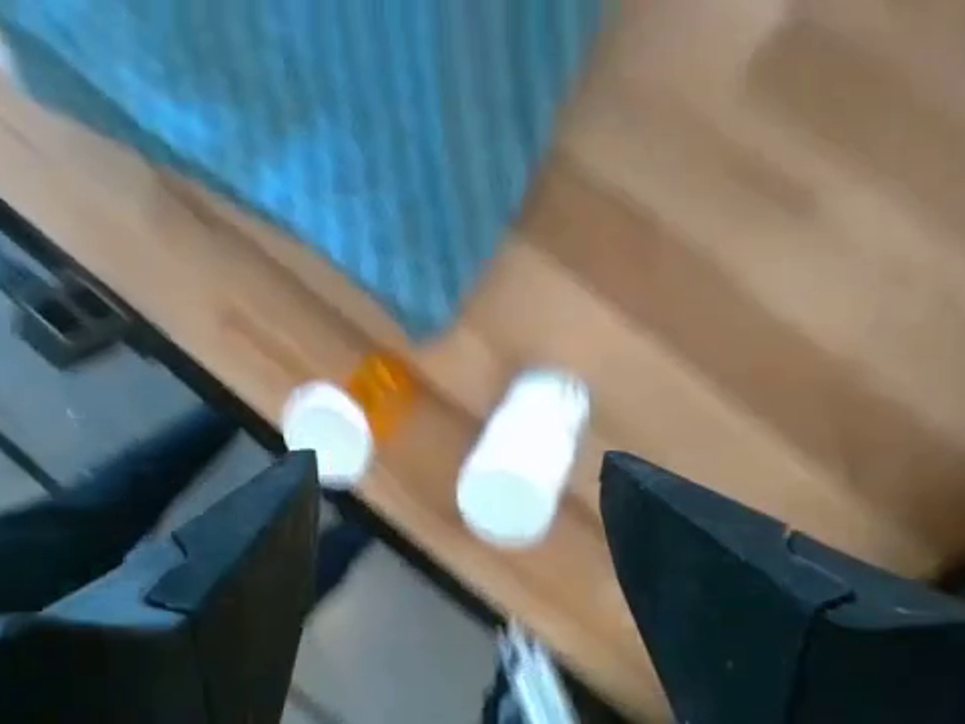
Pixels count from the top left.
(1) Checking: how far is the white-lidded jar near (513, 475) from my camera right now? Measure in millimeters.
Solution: About 256 millimeters
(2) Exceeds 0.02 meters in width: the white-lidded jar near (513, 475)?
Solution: Yes
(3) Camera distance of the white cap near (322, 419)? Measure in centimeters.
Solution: About 30.4 centimeters
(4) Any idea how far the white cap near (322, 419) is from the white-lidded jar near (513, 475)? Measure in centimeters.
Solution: About 9.6 centimeters
